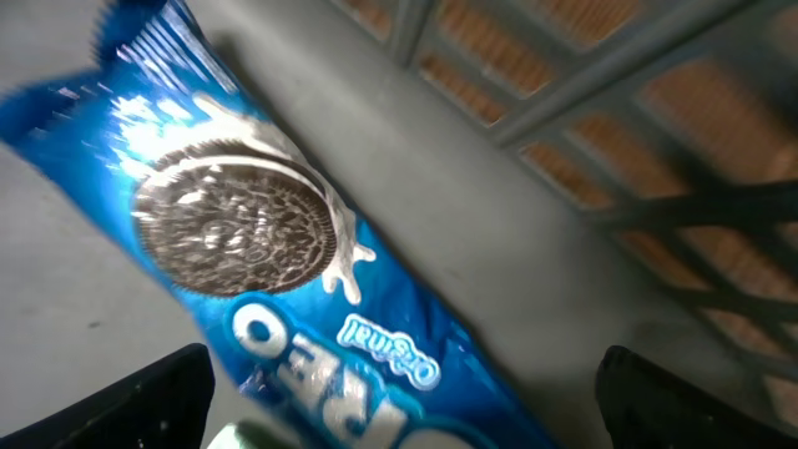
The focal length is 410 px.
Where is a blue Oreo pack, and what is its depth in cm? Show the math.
Pixel: (339, 342)
Edge pixels: (206, 335), (351, 211)
Span in the image = sqrt((351 - 206)^2 + (335 - 211)^2) = 191 px
Physical span: about 4.6 cm
Depth = focal length * physical span / span in the image = 410 * 4.6 / 191 = 9.9 cm
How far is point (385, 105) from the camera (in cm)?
12.2
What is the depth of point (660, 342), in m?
0.136
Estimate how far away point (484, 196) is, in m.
0.127
